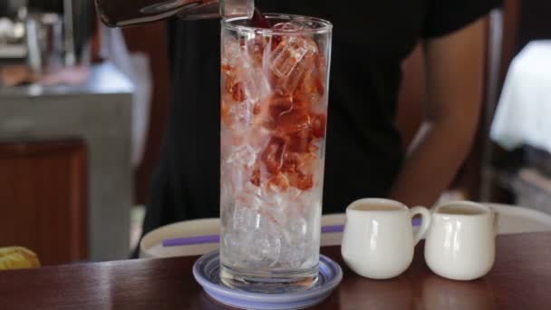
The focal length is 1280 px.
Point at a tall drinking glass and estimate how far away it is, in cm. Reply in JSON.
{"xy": [272, 150], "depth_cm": 75.3}
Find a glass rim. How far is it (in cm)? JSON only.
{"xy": [282, 32], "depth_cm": 74.5}
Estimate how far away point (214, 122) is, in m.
1.113
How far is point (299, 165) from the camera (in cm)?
75.8
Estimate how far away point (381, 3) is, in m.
1.095
